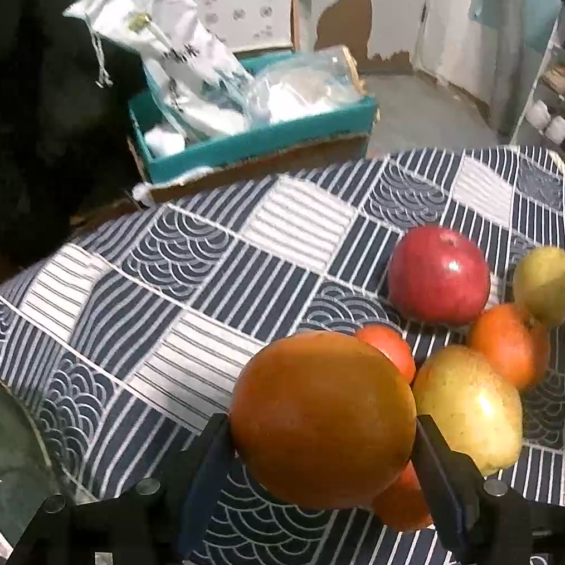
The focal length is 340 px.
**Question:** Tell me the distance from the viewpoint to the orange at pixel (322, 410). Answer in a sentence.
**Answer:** The distance from the camera to the orange at pixel (322, 410) comes out to 9.5cm.

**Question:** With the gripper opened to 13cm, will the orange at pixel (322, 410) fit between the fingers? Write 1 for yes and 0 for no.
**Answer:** 1

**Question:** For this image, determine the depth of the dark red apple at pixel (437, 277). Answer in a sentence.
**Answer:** The estimated depth of the dark red apple at pixel (437, 277) from the camera is 20.2cm.

